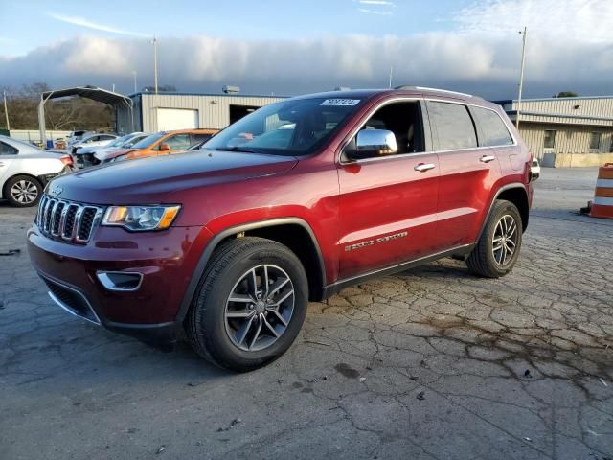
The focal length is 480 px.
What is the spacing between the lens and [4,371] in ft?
10.2

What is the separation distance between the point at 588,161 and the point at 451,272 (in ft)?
107

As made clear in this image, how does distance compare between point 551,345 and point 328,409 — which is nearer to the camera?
point 328,409

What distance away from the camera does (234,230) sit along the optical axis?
9.45 ft

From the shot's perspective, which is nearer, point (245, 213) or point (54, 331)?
point (245, 213)

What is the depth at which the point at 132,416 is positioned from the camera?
2656 mm

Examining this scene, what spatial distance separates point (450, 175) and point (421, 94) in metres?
0.76

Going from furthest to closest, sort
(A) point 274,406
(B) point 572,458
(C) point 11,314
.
(C) point 11,314 > (A) point 274,406 > (B) point 572,458

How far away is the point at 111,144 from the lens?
20781mm

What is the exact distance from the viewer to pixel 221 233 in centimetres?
283

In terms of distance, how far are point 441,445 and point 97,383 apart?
2055mm

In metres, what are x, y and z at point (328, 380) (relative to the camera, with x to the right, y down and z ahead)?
(0.14, 0.95, 3.03)

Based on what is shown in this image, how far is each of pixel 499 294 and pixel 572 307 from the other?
2.06 ft

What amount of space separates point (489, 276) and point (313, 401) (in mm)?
3054

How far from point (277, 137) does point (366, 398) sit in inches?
83.4

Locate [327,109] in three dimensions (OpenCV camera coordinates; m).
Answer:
(0.17, -0.98, 3.95)

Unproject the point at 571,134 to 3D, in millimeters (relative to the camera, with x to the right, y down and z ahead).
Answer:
(19693, -7086, 36000)

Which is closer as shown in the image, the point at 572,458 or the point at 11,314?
the point at 572,458

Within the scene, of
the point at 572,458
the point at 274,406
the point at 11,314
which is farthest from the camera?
the point at 11,314

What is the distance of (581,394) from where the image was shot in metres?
2.90

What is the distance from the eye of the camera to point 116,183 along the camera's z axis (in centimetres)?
288

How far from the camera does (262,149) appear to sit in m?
3.72

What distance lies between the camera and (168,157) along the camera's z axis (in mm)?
3695
